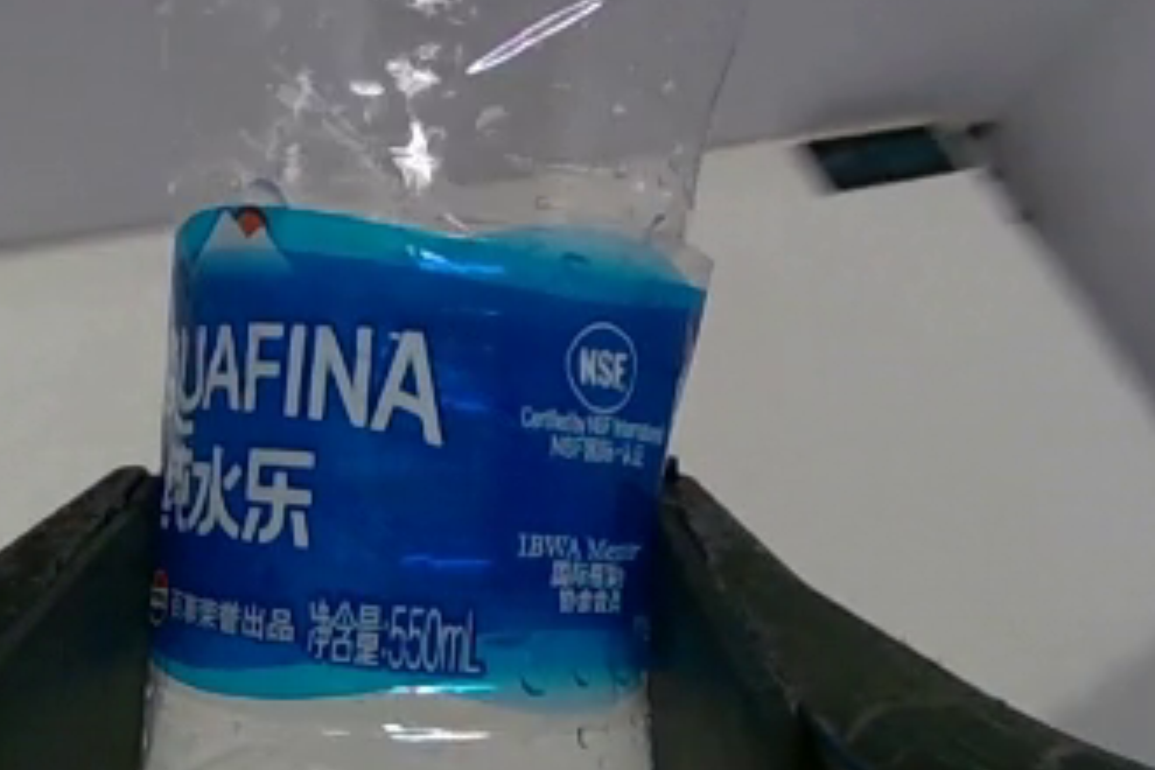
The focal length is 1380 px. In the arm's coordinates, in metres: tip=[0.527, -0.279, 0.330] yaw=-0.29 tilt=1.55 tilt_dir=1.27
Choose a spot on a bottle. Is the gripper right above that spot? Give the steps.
Bottle: pixel (495, 334)
Going straight down, the gripper lands at: (400, 503)
Error right in the image: about -0.002 m
Error up in the image: about -0.002 m
Image right, in the arm's axes = (cos(yaw), sin(yaw)) = (cos(-0.29), sin(-0.29)) = (0.958, -0.286)
Image up, in the arm's axes = (-sin(yaw), cos(yaw)) = (0.286, 0.958)
Move = error right * image right + error up * image up = -0.002 * (0.958, -0.286) + (-0.002) * (0.286, 0.958) = (-0.002, -0.001) m
Goal = tip + move = (0.527, -0.279) + (-0.002, -0.001) = (0.525, -0.280) m
Distance to move = sqrt((-0.002)^2 + (-0.001)^2) = 0.002 m
Lined up (within 0.02 m)? 0.002 < 0.02, so yes
